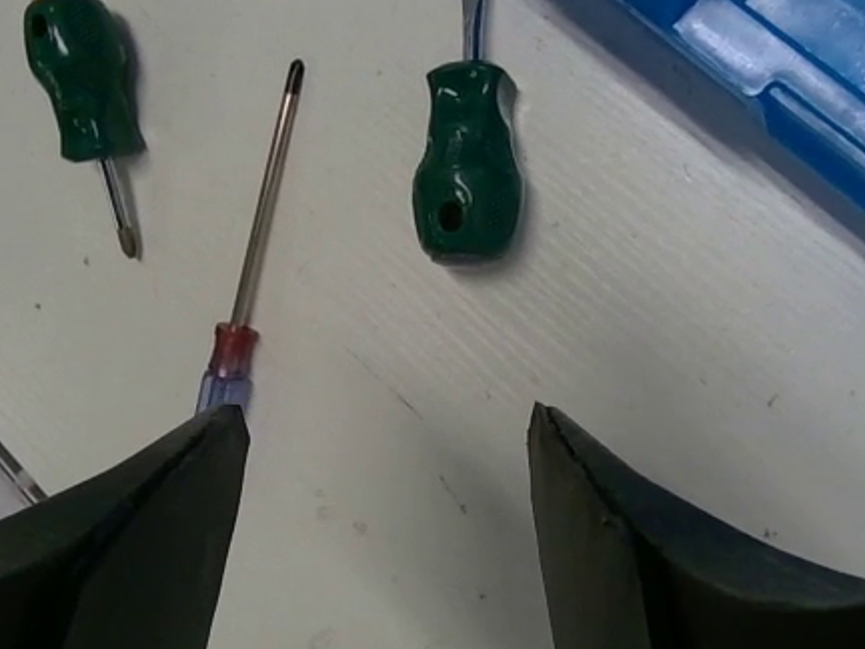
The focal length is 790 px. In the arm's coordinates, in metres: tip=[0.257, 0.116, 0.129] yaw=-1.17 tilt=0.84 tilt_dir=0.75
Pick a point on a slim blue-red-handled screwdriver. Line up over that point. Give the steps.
Slim blue-red-handled screwdriver: pixel (255, 235)
Spot straight below the gripper: (528, 351)
Error right in the image ≈ -0.101 m
Error up in the image ≈ 0.038 m
Image right, in the arm's axes = (cos(yaw), sin(yaw)) = (cos(-1.17), sin(-1.17)) = (0.390, -0.921)
Image up, in the arm's axes = (-sin(yaw), cos(yaw)) = (0.921, 0.390)
Move = error right × image right + error up × image up = -0.101 × (0.390, -0.921) + 0.038 × (0.921, 0.390) = (-0.004, 0.108) m
Goal = tip + move = (0.257, 0.116) + (-0.004, 0.108) = (0.253, 0.224) m
Length of the move = √((-0.004)² + 0.108²) = 0.108 m
Already lined up (within 0.02 m)? 0.108 ≥ 0.02, so no
